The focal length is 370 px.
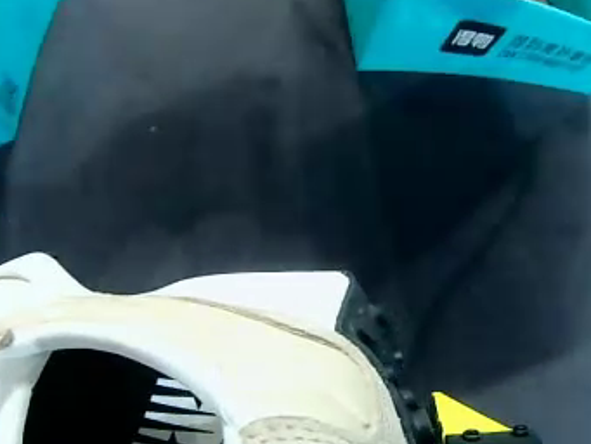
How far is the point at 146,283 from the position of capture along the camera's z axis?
1.012ft

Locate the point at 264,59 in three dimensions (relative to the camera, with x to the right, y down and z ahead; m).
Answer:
(-0.042, -0.170, 0.362)

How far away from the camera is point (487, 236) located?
0.330m

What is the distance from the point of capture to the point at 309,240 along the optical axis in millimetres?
322

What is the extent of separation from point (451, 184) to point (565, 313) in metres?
0.200

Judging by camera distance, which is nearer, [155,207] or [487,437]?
[487,437]

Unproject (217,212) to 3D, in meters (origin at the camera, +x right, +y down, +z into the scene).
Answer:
(-0.071, -0.009, 0.325)

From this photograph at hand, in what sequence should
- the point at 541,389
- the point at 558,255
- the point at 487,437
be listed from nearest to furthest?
1. the point at 487,437
2. the point at 541,389
3. the point at 558,255

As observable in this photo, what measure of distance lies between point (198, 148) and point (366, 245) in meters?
0.184

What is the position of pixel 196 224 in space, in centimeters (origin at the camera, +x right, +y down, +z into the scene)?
(-9.0, 0.1, 32.2)

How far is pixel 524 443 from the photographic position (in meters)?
0.066

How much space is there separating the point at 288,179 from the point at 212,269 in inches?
4.12

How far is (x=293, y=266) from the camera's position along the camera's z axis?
1.038 ft

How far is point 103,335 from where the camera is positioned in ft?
0.270

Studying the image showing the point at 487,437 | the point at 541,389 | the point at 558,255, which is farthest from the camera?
the point at 558,255

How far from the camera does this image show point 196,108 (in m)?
0.347

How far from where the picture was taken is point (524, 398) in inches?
11.48

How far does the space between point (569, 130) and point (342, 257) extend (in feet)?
1.146

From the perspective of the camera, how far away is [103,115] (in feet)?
1.125

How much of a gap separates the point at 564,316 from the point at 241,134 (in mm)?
394

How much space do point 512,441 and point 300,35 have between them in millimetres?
406

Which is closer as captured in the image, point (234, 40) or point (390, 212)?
point (390, 212)

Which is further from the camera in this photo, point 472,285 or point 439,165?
point 439,165
